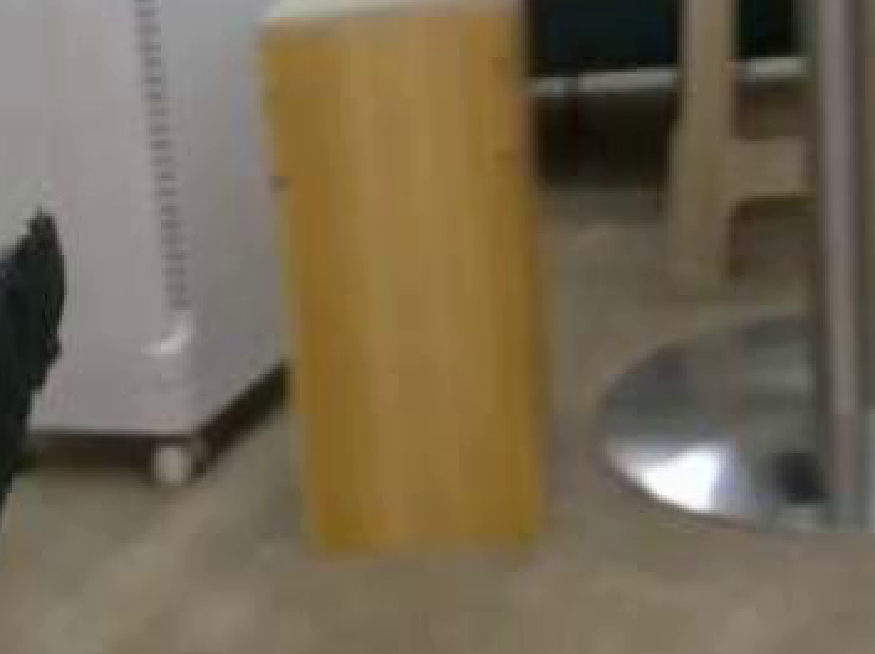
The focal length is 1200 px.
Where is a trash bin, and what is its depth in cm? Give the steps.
Location: (397, 60)
Edges: (287, 266), (536, 247)
Apparent size = sqrt((536 - 287)^2 + (266 - 247)^2) = 250 px
Actual size ≈ 23.7 cm
Depth = focal length * actual size / apparent size = 1200 * 23.7 / 250 = 113.8 cm
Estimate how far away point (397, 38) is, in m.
1.093
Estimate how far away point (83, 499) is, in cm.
138.9
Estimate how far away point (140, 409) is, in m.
1.370
